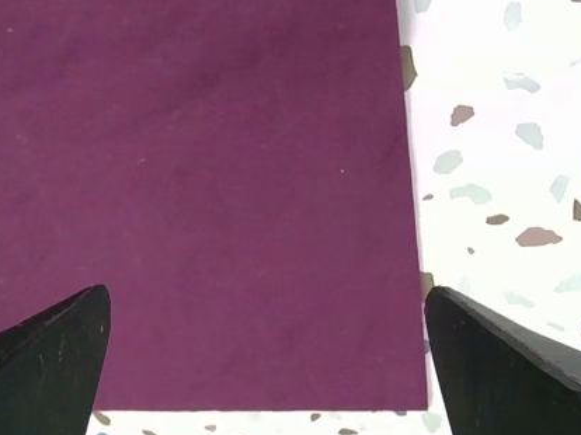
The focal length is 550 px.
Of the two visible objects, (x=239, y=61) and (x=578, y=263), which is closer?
(x=239, y=61)

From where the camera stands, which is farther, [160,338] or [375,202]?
[160,338]

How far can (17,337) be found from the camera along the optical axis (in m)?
0.104

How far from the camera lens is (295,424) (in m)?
0.374

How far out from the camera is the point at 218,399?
1.204 ft

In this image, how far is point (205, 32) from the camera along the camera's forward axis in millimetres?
240

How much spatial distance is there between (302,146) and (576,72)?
119 mm

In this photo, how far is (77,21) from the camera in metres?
0.244

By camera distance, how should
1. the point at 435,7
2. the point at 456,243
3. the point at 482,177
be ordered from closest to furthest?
the point at 435,7 → the point at 482,177 → the point at 456,243

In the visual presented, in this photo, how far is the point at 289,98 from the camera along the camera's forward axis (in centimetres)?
25.1

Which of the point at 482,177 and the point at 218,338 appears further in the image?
the point at 218,338

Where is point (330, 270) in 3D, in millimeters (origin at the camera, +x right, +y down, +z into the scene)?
(21, 29, 299)

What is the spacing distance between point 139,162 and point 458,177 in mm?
156

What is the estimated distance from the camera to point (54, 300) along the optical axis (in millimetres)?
340

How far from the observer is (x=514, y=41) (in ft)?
0.746

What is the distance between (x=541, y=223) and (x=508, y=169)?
3.5cm

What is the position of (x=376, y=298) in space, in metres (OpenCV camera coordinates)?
(0.047, 0.044, 0.304)

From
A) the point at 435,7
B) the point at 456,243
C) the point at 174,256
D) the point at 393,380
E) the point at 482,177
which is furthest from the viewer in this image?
the point at 393,380

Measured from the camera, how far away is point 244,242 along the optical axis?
0.297 metres

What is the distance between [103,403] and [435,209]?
10.78 inches

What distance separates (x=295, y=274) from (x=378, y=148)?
87mm

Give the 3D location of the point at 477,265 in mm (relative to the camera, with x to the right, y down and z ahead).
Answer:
(96, 25, 286)

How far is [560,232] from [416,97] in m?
0.099
